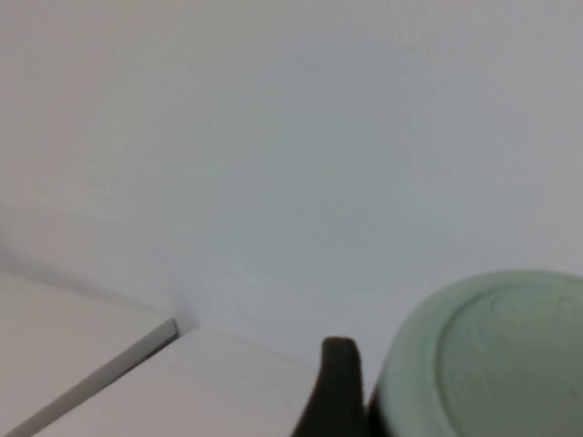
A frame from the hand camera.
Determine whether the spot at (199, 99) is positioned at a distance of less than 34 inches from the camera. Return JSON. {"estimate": true}
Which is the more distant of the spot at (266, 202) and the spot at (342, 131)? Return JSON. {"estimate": "spot at (266, 202)"}
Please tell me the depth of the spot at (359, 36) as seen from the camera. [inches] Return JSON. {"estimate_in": 18.8}
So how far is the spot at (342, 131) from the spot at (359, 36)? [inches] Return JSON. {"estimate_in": 3.5}
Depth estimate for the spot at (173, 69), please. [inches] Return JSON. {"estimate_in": 24.8}
